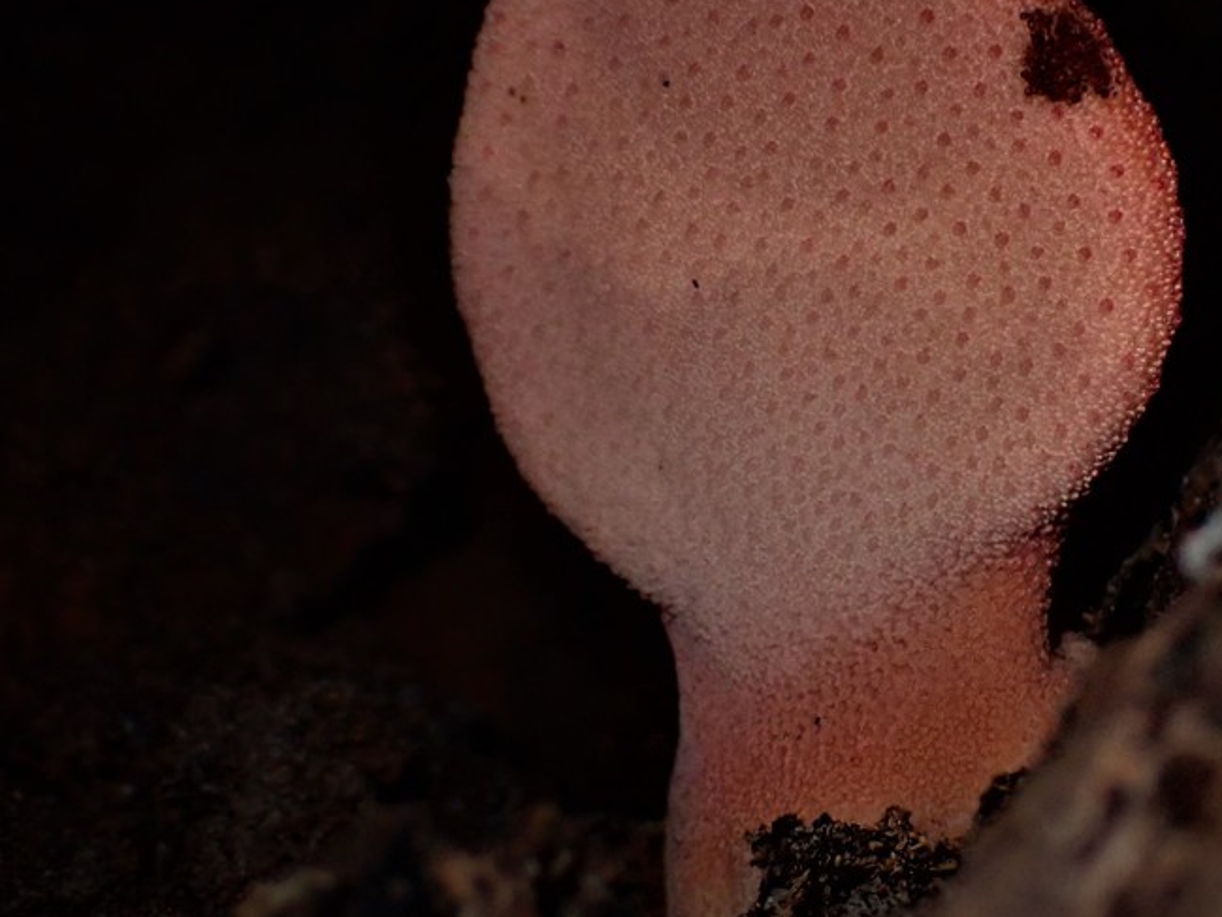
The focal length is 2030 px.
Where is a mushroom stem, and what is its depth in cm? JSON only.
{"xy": [859, 723], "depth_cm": 10.1}
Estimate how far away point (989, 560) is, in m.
0.100
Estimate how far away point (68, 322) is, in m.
0.125
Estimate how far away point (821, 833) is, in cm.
10.0
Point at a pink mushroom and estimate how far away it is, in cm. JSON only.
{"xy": [814, 307], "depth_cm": 9.7}
